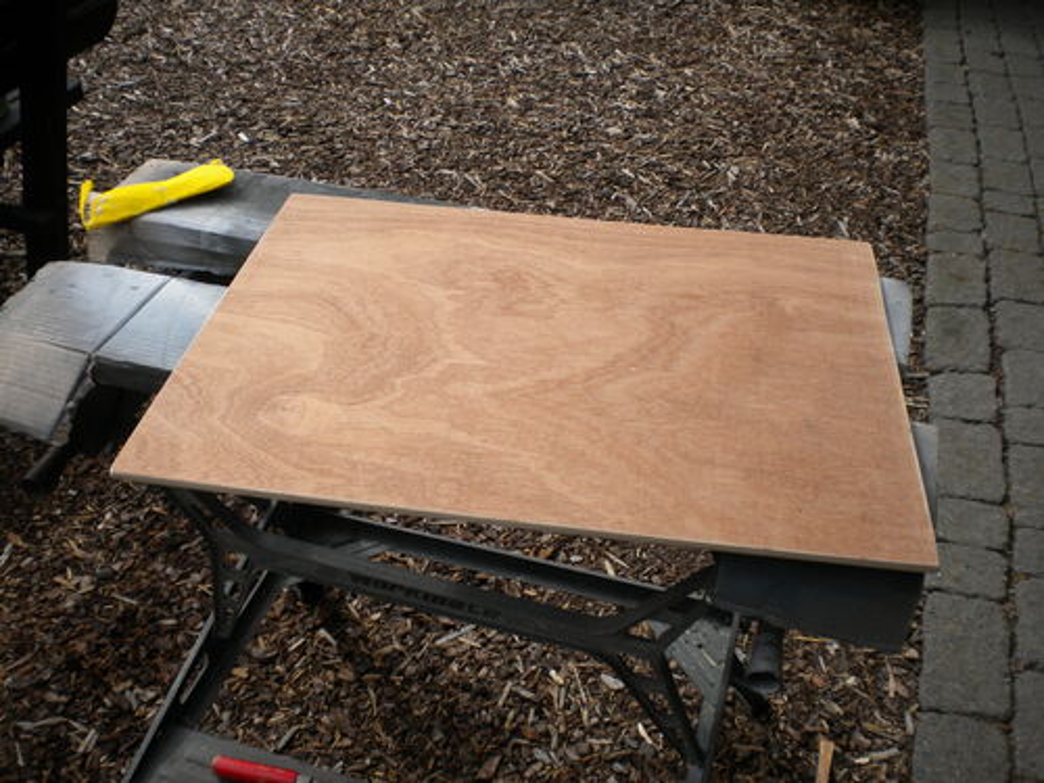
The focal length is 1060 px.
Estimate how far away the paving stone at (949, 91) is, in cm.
363.8
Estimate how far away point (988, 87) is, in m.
3.66
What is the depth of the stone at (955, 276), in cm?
273.3
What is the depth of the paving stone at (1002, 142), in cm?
334.0
